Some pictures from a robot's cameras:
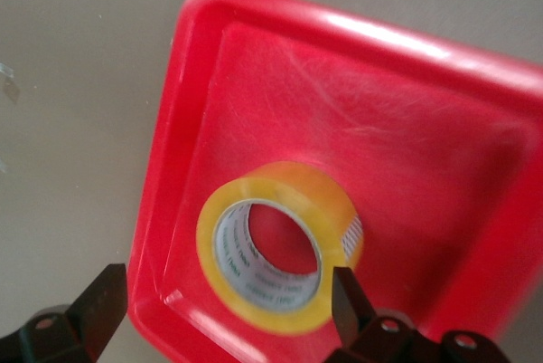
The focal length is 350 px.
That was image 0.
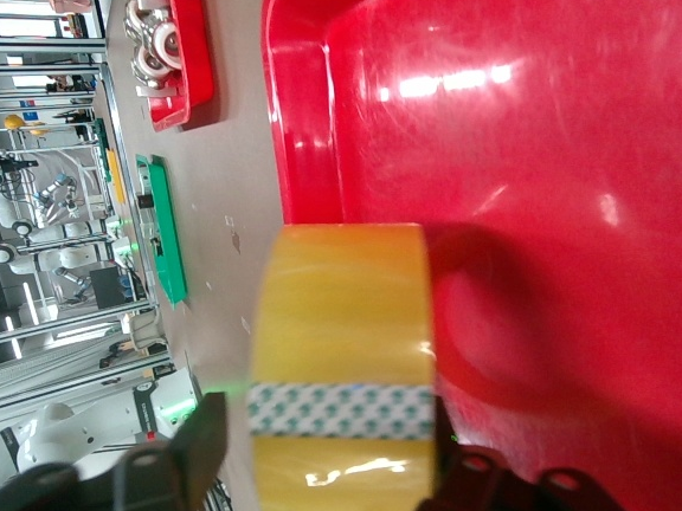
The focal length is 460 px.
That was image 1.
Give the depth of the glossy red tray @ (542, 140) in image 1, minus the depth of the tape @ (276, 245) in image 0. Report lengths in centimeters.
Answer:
-14.5 centimeters.
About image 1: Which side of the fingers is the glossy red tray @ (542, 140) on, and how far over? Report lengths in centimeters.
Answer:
Right by 6.9 centimeters.
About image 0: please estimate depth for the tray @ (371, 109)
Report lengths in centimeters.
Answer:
23.1 centimeters.
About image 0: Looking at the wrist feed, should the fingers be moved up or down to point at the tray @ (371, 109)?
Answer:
Up.
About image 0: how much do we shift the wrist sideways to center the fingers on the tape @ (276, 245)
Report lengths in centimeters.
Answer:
Right by 2.9 centimeters.
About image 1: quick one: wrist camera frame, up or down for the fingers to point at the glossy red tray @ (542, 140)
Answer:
Up.
